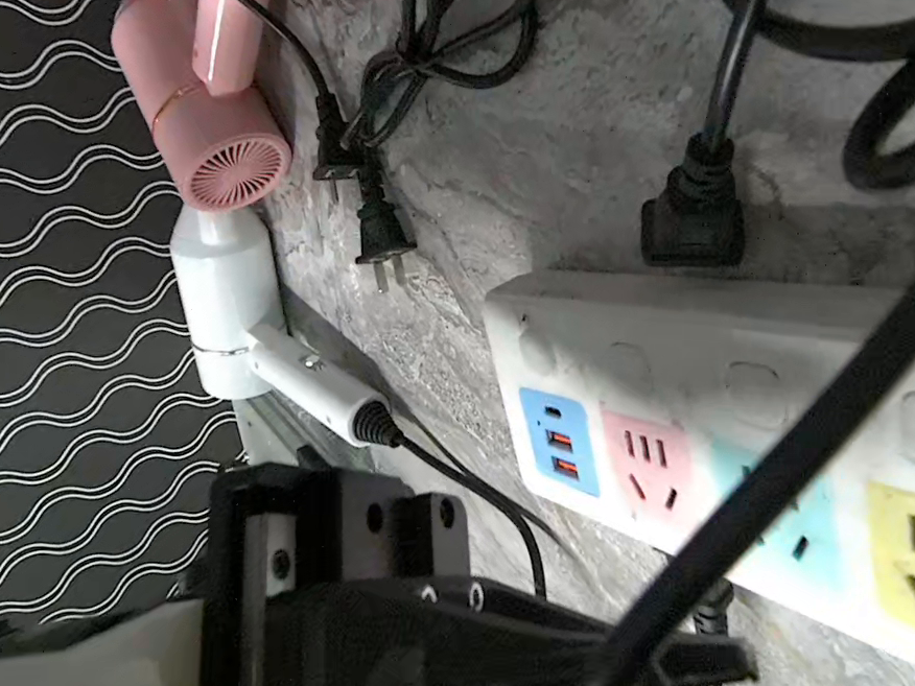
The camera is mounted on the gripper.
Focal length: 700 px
(1) A vertical line starts at the photo's centre and slides sideways. To cross the black plug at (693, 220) before reaching a side edge, which way should it slide, right or left?
Solution: right
(2) Which way should the black plug be pushed to move it toward the nearest side edge of the photo, left or right?
Solution: right
